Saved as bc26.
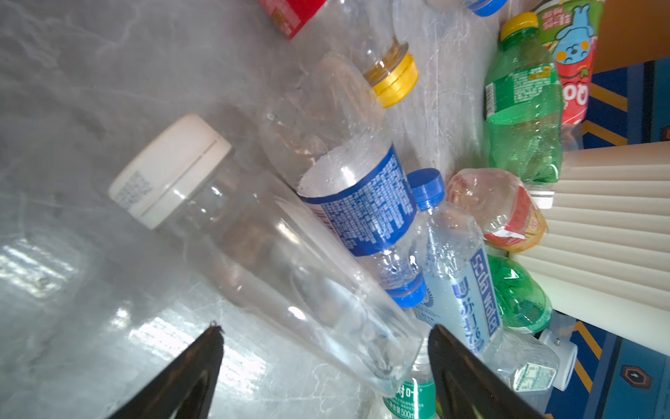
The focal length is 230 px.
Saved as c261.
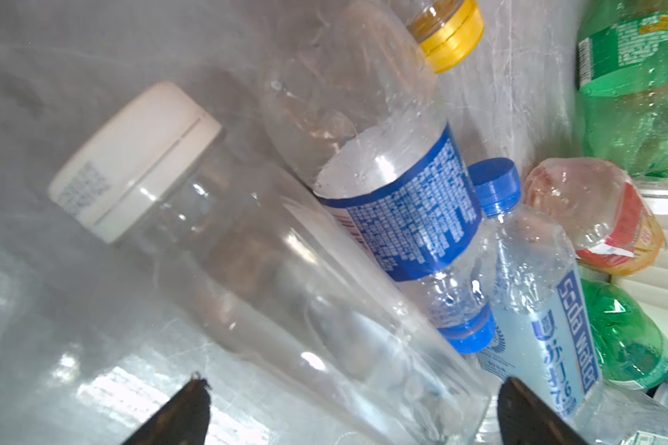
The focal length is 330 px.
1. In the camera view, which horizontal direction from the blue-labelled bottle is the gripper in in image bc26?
left
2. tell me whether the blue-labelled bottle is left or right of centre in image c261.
right
